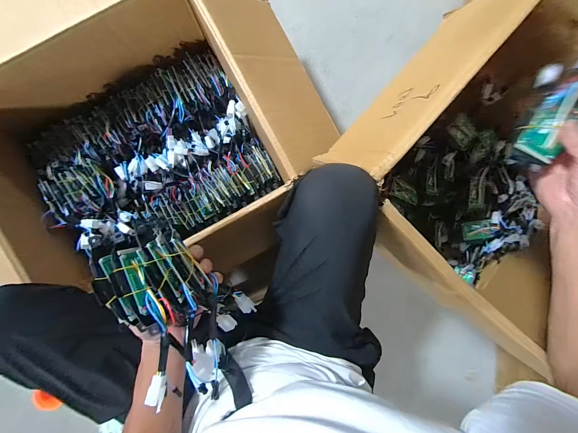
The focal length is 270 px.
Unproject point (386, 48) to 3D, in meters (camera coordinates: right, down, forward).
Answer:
(0.293, -0.504, 0.822)

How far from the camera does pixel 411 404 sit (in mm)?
802

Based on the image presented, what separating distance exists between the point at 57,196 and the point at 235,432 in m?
0.64

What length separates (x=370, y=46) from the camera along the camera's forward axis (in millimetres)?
827

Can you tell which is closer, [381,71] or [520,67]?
[520,67]

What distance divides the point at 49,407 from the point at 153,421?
0.77 m

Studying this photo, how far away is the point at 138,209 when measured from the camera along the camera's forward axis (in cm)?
67.8

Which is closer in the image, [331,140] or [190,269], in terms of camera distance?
[190,269]

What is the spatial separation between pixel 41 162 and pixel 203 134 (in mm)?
375

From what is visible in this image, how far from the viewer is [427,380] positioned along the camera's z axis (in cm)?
81.3

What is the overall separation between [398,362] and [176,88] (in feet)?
3.27

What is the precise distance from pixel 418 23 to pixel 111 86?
878 mm

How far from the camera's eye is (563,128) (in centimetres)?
36.9

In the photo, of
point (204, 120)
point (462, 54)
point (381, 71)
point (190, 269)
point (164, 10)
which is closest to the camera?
point (190, 269)

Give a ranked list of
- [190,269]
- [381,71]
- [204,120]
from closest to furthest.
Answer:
[190,269] → [204,120] → [381,71]

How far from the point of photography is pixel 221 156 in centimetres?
67.3

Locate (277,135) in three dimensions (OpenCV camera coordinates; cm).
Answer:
(-2.2, -15.6, 52.7)

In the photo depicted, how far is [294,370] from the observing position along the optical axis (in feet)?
1.38

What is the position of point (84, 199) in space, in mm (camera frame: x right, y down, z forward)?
(-475, -39, 637)

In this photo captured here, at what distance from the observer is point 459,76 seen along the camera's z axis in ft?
1.20

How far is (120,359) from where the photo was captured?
47.8 centimetres

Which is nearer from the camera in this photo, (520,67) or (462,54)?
(462,54)

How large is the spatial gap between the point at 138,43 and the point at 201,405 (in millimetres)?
744
